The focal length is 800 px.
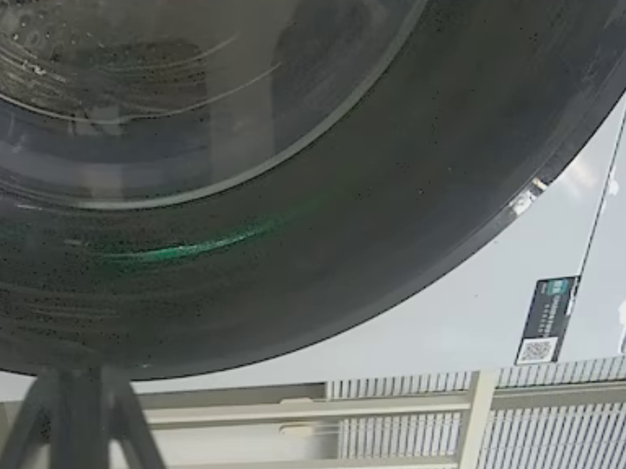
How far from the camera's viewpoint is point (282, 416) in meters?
1.66

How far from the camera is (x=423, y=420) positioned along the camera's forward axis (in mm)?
1734

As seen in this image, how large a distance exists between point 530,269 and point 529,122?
130mm

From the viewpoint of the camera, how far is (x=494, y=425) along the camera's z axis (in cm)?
178.8

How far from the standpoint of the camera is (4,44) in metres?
0.41

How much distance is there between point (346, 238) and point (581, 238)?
0.495 ft

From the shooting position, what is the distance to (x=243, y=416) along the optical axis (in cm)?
162.2

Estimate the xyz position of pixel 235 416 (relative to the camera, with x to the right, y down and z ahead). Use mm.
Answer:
(-152, 369, 1622)

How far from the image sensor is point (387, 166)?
412 mm

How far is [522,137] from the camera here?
1.319ft

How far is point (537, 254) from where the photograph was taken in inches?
19.70

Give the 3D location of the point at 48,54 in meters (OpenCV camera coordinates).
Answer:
(-0.139, -0.098, 0.412)

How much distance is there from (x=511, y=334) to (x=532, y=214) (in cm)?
8.9

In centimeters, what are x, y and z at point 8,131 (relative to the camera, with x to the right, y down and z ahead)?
(-16.5, -5.8, 42.0)

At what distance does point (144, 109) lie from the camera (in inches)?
16.81

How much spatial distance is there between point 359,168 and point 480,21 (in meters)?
0.08

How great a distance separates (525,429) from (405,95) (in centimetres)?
155.3

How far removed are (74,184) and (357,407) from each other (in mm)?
1320
